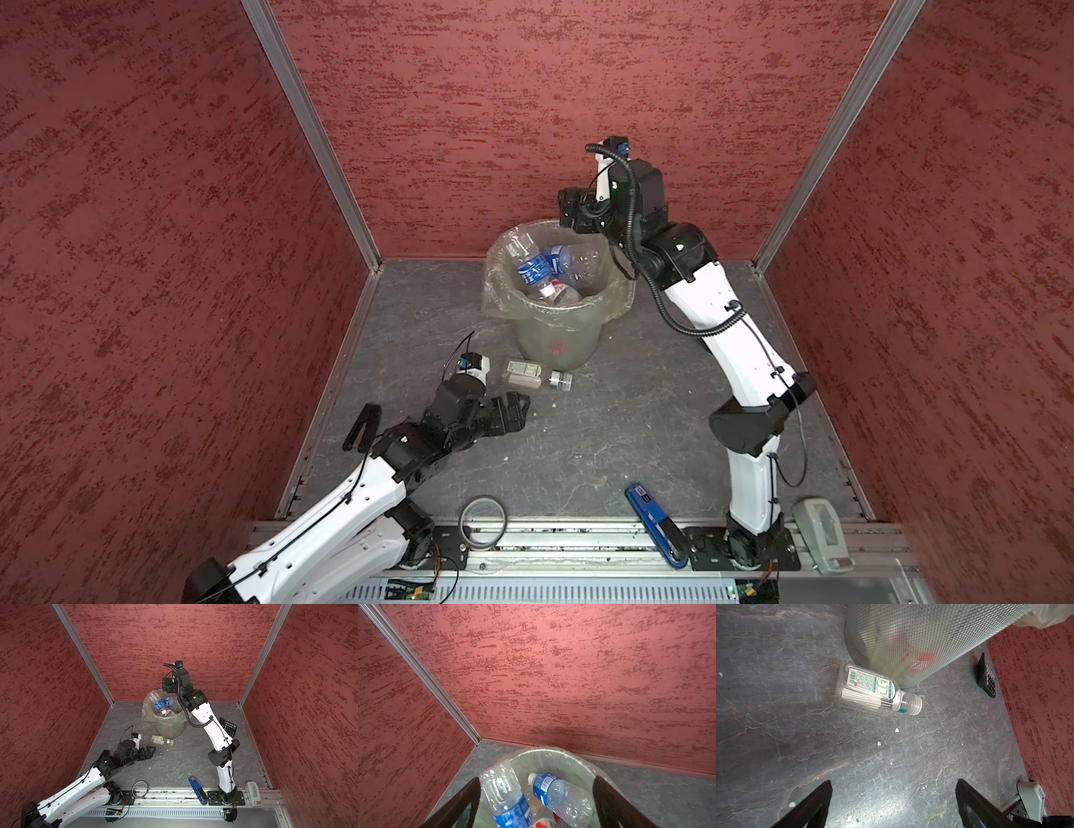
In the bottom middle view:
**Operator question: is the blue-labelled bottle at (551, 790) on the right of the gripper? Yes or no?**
Yes

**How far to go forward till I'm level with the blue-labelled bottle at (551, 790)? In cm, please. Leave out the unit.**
11.4

